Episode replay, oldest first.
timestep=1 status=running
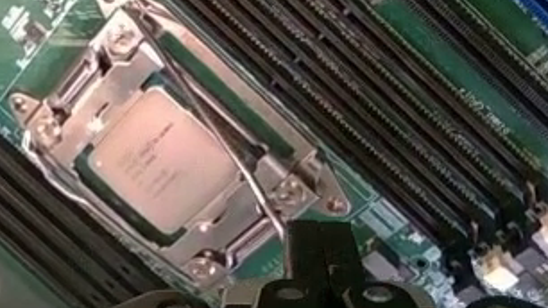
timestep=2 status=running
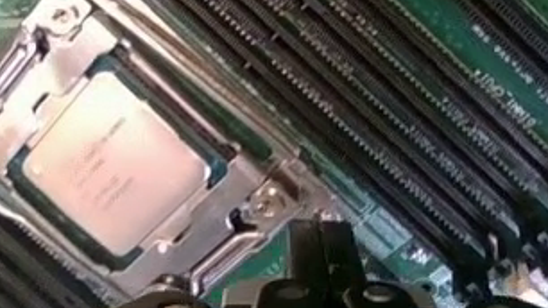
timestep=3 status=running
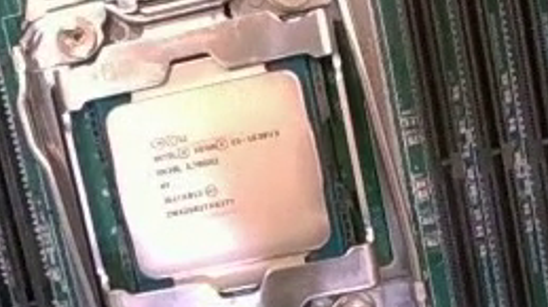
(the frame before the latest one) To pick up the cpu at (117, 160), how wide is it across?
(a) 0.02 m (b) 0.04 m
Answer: (b)
